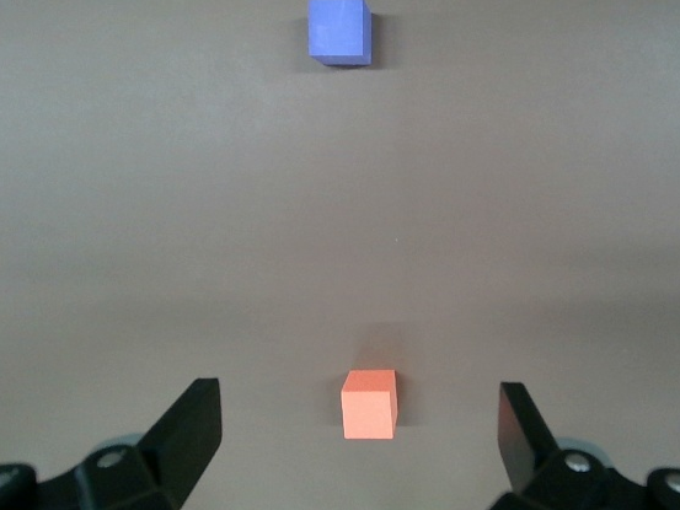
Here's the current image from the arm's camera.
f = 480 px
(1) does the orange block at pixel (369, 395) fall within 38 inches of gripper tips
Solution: Yes
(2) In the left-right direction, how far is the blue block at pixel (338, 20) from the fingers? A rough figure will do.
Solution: Left by 2 inches
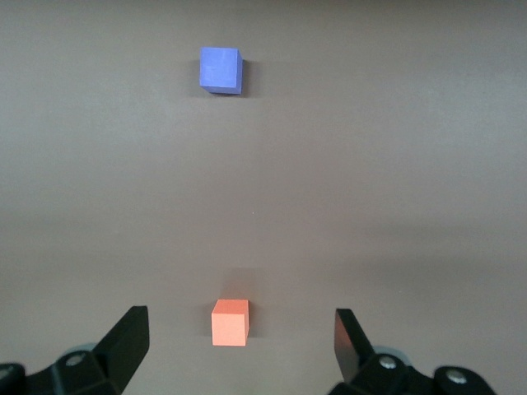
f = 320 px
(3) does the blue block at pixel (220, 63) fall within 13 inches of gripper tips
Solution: No
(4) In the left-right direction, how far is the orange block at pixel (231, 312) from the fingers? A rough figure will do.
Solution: Left by 2 inches
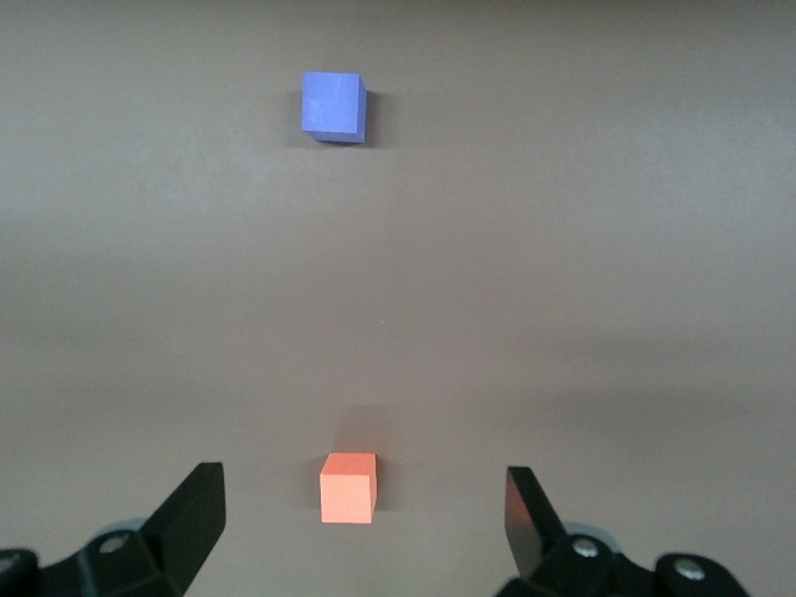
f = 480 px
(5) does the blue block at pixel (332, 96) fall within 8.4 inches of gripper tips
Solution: No
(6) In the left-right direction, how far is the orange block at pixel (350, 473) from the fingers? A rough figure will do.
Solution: Left by 2 inches
